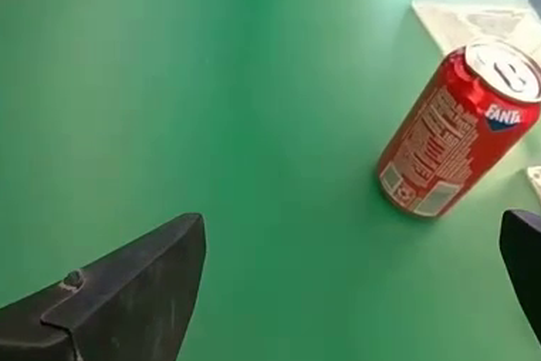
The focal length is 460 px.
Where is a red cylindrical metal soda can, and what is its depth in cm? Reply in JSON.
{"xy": [476, 110], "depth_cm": 25.7}
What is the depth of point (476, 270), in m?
0.327
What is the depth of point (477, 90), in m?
0.255
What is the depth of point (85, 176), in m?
0.275
